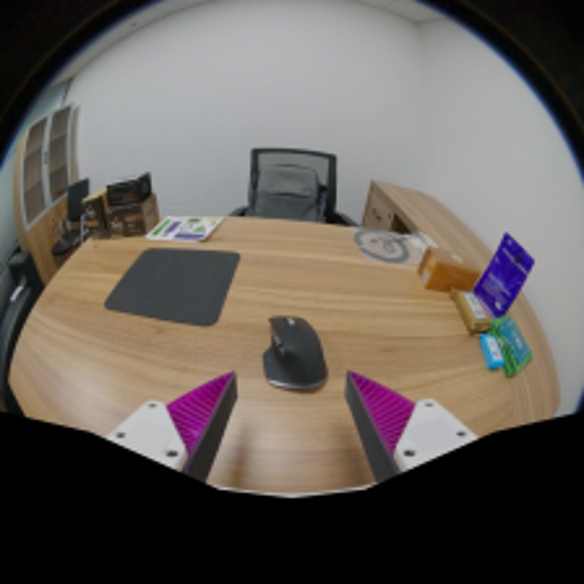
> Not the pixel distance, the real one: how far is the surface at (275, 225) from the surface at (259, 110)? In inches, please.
49.9 inches
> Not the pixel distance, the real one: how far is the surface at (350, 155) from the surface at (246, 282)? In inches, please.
59.5 inches
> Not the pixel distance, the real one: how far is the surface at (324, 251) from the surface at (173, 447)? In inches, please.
19.7 inches
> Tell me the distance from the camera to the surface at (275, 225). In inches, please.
23.8 inches
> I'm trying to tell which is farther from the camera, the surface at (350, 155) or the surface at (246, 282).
the surface at (350, 155)
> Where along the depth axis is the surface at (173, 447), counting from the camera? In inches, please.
2.5 inches
